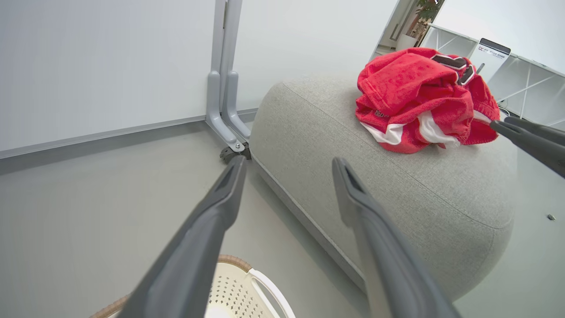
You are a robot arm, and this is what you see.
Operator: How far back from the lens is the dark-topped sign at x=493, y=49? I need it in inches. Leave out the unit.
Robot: 89.6
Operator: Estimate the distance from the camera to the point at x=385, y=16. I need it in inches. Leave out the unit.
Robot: 43.4
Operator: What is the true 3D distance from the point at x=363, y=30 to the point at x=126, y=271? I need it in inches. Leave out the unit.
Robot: 50.2
